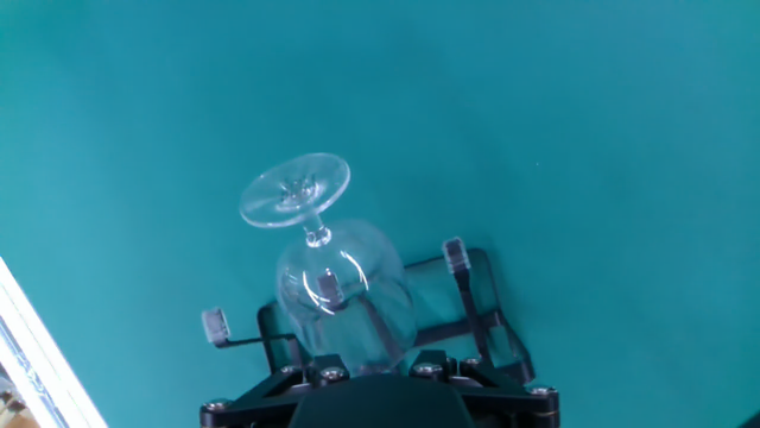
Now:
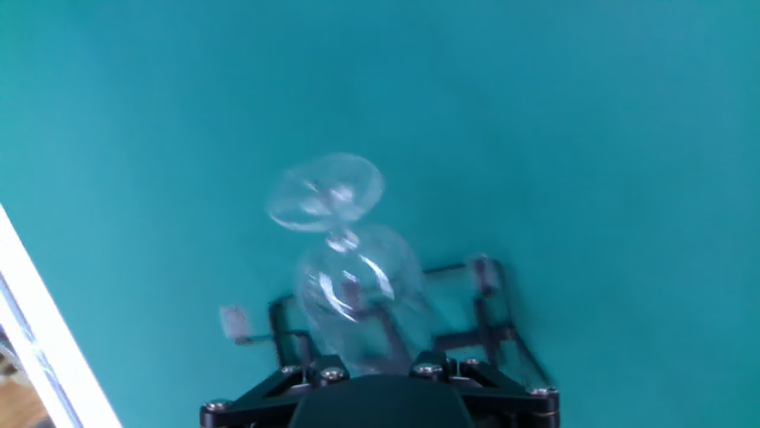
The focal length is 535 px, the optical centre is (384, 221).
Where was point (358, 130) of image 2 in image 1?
[328, 125]
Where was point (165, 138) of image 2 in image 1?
[141, 148]
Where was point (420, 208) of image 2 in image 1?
[396, 199]
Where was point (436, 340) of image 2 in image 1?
[420, 333]
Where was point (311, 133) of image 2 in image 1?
[282, 132]
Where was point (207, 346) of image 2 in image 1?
[191, 353]
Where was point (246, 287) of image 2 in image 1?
[227, 290]
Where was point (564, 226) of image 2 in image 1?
[544, 207]
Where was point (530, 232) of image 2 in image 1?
[509, 215]
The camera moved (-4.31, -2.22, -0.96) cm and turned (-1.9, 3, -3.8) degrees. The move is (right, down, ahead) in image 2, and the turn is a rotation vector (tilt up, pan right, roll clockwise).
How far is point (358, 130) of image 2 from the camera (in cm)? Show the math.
Match in image 1: (328, 125)
Lens distortion: small
Corrected for the turn = (328, 125) rotated by (1.9, -3, 3.8) degrees = (306, 101)
Shift in x = 306 - 358 = -52 px
Pixels from centre = 306 - 384 = -78 px
Depth = (focal length × move right - pixels from centre × move ahead) / shift = (535 × (-4.31) - (-78) × (-0.96)) / (-52) = (-2305.85 - 74.88) / (-52) = -2380.73 / (-52) = 45.8 cm
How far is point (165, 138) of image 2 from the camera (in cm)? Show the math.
Match in image 1: (141, 148)
Lens distortion: small
Corrected for the turn = (141, 148) rotated by (1.9, -3, 3.8) degrees = (111, 110)
Shift in x = 111 - 165 = -54 px
Pixels from centre = 111 - 384 = -273 px
Depth = (focal length × move right - pixels from centre × move ahead) / shift = (535 × (-4.31) - (-273) × (-0.96)) / (-54) = (-2305.85 - 262.08) / (-54) = -2567.93 / (-54) = 47.6 cm
